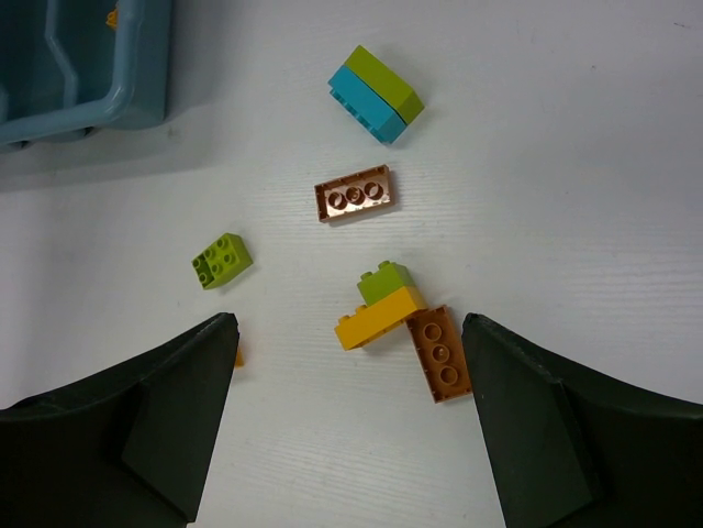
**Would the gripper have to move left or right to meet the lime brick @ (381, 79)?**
Right.

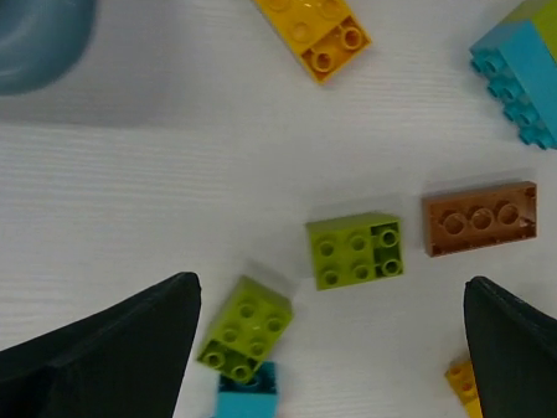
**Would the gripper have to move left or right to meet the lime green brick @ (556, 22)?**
Right.

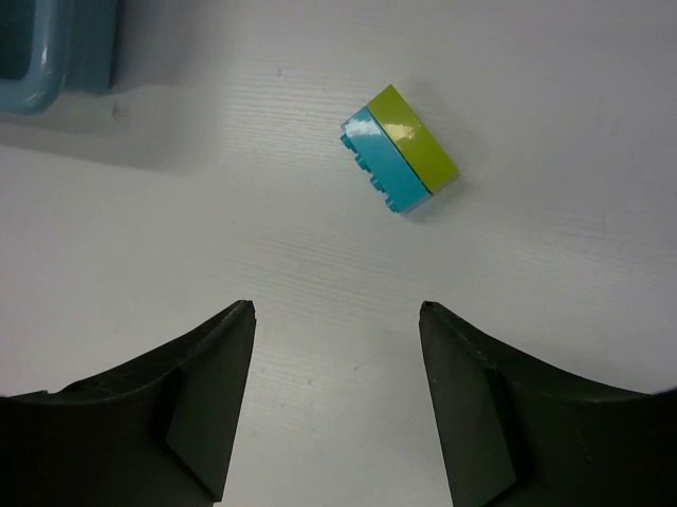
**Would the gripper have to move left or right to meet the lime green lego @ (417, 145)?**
Right.

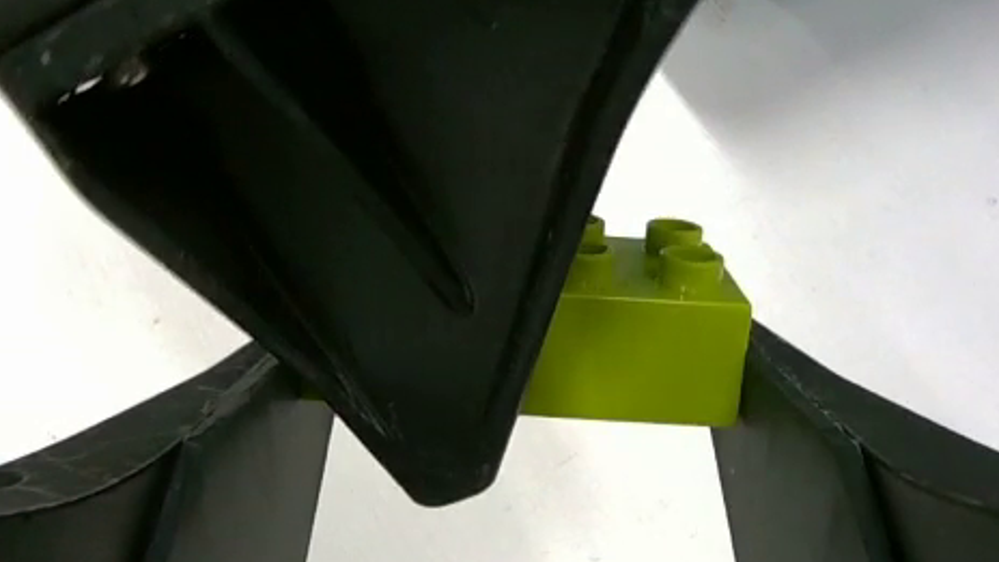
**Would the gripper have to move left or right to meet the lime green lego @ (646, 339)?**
Right.

